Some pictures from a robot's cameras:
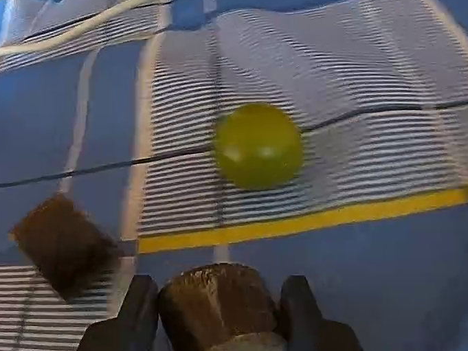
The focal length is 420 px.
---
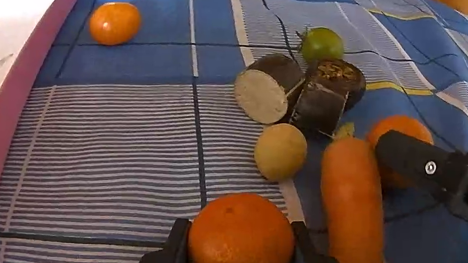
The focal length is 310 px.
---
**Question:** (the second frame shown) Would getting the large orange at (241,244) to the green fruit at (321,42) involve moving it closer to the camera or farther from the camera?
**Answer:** Farther.

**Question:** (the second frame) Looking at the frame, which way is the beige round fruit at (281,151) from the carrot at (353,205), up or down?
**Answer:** Up.

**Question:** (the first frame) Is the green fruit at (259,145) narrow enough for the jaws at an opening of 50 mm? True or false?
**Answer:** True.

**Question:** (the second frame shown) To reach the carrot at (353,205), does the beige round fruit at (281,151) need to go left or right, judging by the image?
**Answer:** Right.

